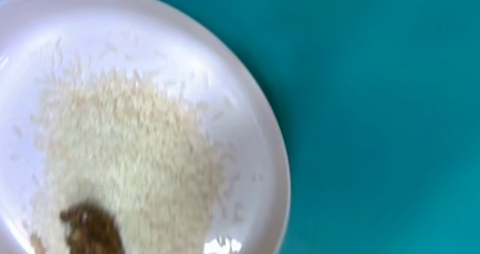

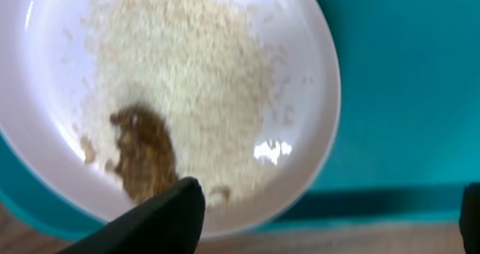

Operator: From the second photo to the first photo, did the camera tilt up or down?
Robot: Up
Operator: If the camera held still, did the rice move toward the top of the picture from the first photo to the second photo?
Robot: Yes
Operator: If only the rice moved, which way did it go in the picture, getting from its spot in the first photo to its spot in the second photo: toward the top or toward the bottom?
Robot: Toward the top
